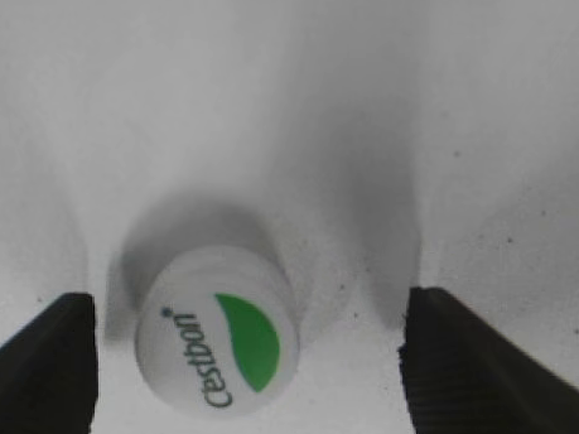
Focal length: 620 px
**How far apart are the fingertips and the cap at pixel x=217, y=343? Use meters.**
0.013 meters

